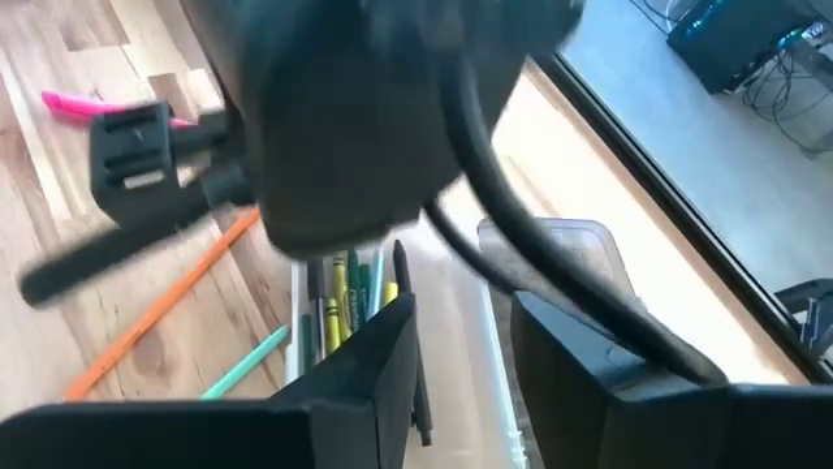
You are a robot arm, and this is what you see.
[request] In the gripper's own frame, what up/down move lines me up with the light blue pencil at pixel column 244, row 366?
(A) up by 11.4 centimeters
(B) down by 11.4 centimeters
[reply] (B) down by 11.4 centimeters
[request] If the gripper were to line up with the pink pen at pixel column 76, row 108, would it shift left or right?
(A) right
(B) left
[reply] (B) left
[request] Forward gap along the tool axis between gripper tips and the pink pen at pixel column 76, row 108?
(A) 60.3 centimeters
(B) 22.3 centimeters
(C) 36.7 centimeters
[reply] (B) 22.3 centimeters
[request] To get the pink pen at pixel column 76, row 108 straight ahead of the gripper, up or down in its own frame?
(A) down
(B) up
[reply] (B) up
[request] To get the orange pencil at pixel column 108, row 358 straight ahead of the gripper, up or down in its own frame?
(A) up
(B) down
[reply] (B) down
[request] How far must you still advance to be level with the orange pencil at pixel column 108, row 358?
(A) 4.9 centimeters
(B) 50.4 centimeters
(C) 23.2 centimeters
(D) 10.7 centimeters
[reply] (D) 10.7 centimeters
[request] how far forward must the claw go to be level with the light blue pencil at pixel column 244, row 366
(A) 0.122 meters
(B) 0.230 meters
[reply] (A) 0.122 meters
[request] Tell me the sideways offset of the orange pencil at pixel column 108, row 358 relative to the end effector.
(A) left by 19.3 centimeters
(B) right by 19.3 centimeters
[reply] (A) left by 19.3 centimeters
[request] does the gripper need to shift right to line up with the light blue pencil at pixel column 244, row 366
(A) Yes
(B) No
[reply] (B) No
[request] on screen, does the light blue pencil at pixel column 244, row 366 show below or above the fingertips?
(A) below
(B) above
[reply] (A) below
